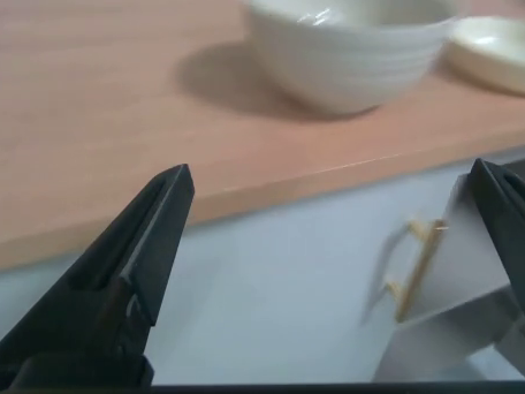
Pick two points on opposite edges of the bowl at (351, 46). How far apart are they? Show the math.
Physical size ~ 11.1 cm
Edge pixels: (253, 46), (441, 46)
Size in the image = 441 - 253 = 188 px
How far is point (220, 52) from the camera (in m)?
0.321
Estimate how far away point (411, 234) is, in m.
0.323
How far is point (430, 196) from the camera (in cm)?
28.9
